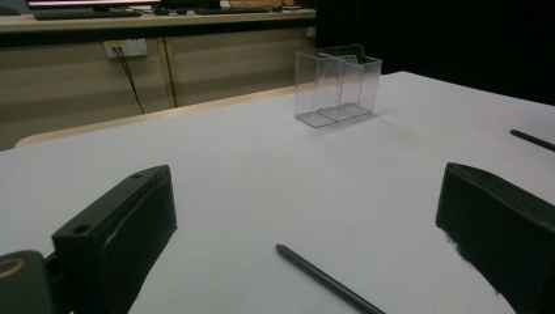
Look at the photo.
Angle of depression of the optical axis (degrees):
30
